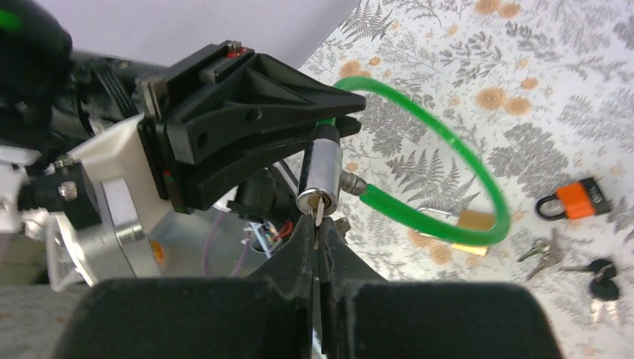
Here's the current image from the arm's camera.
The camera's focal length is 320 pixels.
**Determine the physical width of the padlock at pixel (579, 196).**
41mm

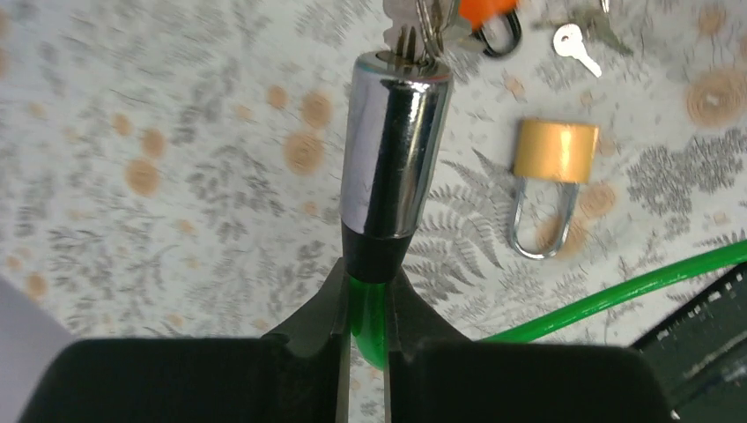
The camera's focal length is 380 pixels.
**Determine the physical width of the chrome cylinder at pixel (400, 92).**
20mm

